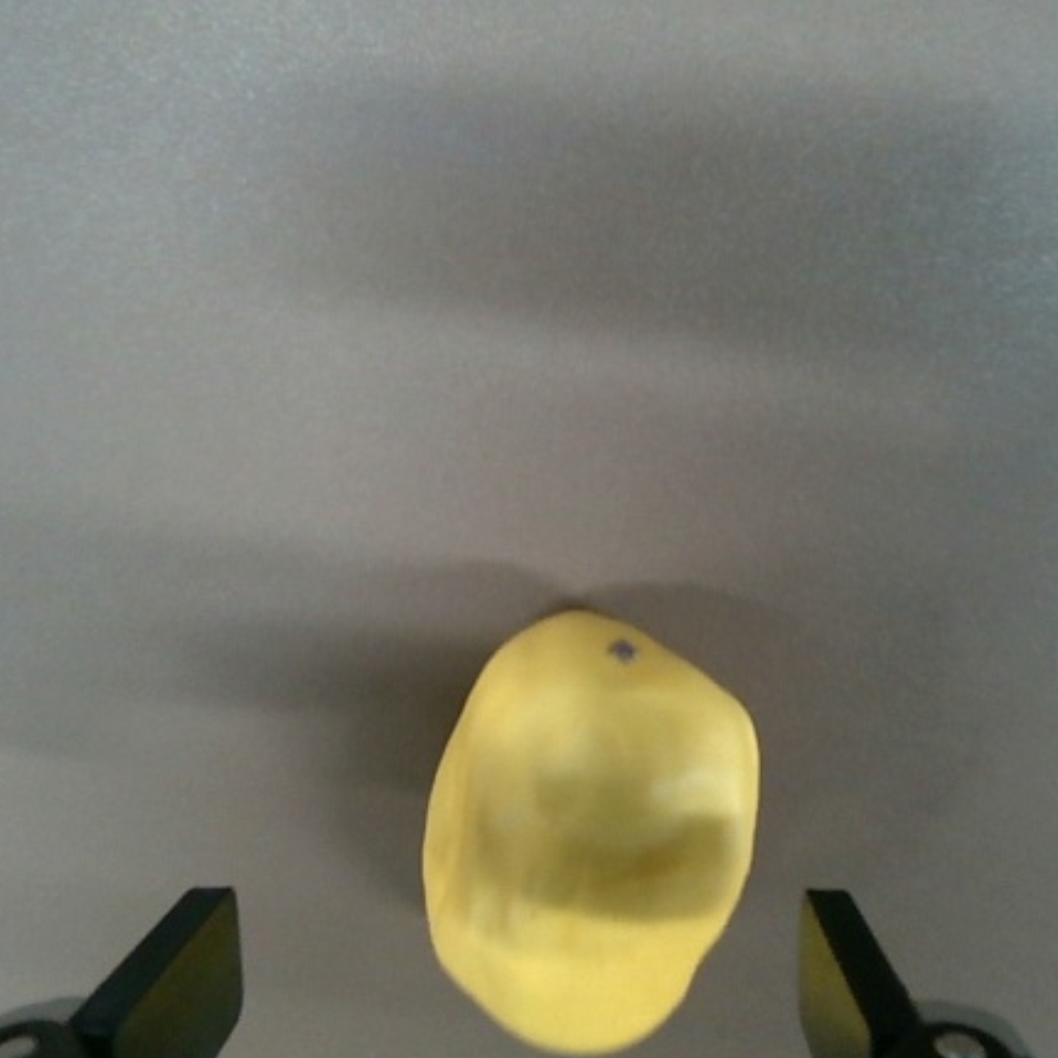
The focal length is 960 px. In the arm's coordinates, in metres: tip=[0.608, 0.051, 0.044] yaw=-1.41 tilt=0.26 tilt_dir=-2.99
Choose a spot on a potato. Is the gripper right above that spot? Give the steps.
Potato: at (594, 830)
Where the gripper would land: (521, 951)
Gap right in the picture ~ 0.013 m
Gap up in the picture ~ 0.028 m
Picture right, in the arm's axes = (cos(yaw), sin(yaw)) = (cos(-1.41), sin(-1.41)) = (0.160, -0.987)
Picture up, in the arm's axes = (-sin(yaw), cos(yaw)) = (0.987, 0.160)
Move = gap right * picture right + gap up * picture up = 0.013 * (0.160, -0.987) + 0.028 * (0.987, 0.160) = (0.030, -0.008) m
Target = tip + move = (0.608, 0.051) + (0.030, -0.008) = (0.638, 0.043) m
Distance to move = sqrt(0.030**2 + (-0.008)**2) = 0.031 m
Lined up (within 0.02 m)? 0.031 >= 0.02, so no
